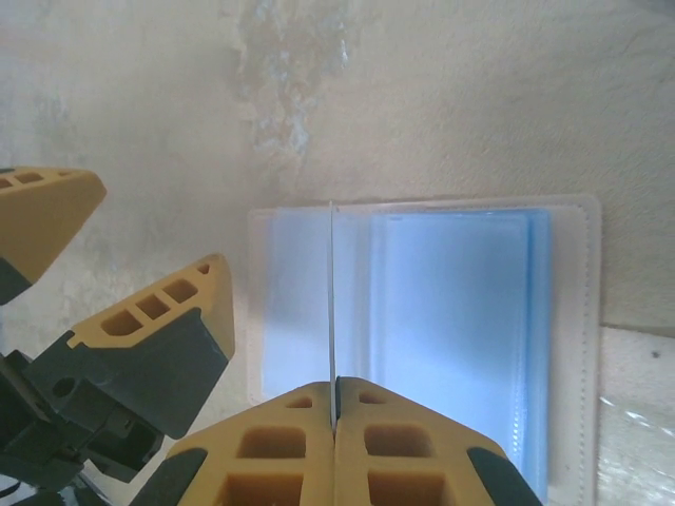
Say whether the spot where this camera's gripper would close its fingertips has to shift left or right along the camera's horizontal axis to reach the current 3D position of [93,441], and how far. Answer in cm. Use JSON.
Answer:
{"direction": "left", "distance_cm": 7.8}

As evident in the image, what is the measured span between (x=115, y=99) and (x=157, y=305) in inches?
9.68

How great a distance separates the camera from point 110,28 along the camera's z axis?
0.320 meters

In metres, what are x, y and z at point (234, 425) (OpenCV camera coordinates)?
(-0.017, 0.030, 0.071)

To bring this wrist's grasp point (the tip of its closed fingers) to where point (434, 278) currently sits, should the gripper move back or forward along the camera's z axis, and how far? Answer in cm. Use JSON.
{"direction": "forward", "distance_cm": 6.8}

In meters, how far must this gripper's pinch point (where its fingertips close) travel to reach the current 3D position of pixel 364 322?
0.089

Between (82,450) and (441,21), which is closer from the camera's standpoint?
(82,450)

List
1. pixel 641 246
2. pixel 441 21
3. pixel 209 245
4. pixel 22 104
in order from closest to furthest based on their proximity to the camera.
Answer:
pixel 641 246, pixel 441 21, pixel 209 245, pixel 22 104

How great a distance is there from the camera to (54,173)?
0.205 m

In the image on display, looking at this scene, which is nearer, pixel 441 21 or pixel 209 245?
pixel 441 21

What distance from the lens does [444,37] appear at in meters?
0.155

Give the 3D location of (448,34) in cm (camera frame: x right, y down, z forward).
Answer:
(4.3, -8.1, 15.4)

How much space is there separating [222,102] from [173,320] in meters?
0.150

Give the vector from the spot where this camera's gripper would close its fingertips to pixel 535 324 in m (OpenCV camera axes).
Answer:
(0.067, -0.009, 0.046)

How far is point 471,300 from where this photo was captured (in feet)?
0.501

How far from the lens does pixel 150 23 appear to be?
0.283m

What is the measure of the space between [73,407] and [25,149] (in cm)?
46.4

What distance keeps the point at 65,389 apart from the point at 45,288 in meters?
0.403

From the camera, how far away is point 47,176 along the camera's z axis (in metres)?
0.202

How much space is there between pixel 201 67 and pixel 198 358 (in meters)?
0.184

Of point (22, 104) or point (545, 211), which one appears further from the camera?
point (22, 104)

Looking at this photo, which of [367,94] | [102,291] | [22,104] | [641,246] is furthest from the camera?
[22,104]

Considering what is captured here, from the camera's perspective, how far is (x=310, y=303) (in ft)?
0.670

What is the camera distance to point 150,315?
0.145 m

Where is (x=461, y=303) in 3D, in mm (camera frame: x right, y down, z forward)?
(47, 20, 155)

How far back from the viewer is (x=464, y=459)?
2.39 inches

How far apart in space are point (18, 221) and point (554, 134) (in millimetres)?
229
